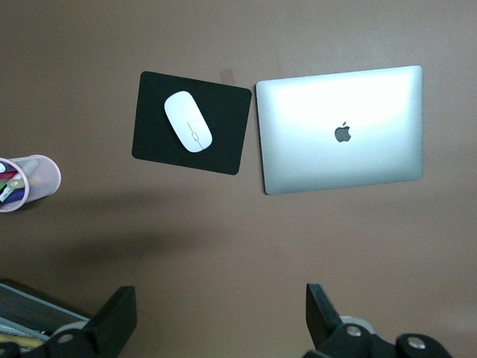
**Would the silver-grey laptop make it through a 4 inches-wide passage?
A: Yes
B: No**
B

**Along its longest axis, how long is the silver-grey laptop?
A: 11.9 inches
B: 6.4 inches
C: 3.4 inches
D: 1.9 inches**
A

